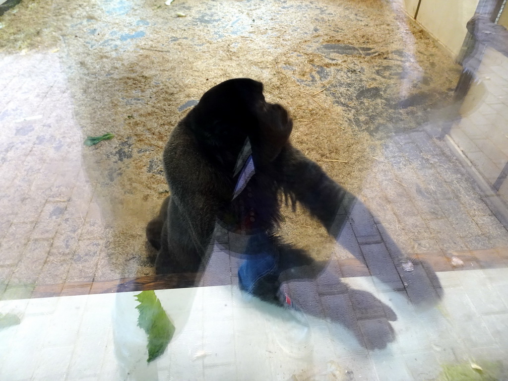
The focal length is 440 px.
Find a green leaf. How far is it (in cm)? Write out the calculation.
Position in the image: (154, 323)
Endpoints: (146, 291), (161, 354)
Span in pixels = √((161 − 146)² + (354 − 291)²) = 65 px
True span ≈ 8.0 cm
Depth = focal length × true span ÷ span in pixels = 440 × 8.0 ÷ 65 = 54.2 cm
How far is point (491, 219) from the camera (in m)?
0.672
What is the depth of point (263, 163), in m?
0.536
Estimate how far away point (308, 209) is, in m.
0.600
